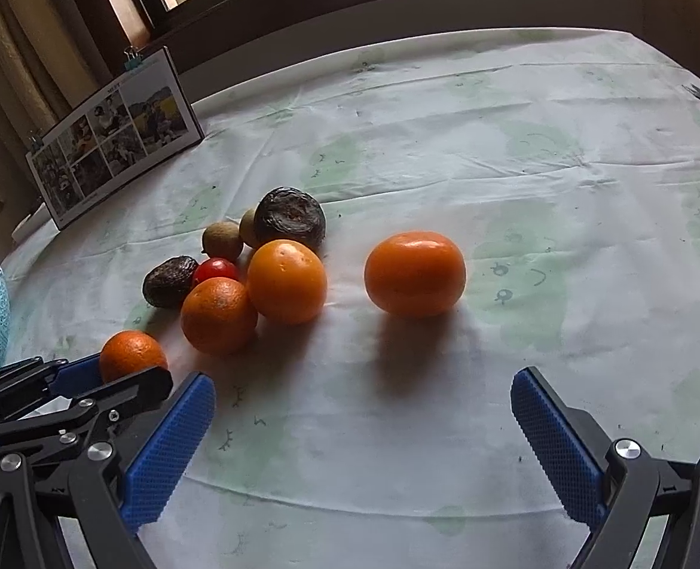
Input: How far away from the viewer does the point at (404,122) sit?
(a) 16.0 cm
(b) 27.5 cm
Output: b
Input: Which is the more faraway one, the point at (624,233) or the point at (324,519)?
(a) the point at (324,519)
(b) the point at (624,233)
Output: b
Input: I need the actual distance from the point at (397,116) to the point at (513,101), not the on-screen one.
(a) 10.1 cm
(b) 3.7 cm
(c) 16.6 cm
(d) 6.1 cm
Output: a
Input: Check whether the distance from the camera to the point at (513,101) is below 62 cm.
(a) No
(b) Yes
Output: b
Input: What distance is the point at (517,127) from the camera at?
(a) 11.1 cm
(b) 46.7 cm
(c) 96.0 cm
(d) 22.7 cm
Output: d
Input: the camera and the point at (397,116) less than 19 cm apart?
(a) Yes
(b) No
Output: b
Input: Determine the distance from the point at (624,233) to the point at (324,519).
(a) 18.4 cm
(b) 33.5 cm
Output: a
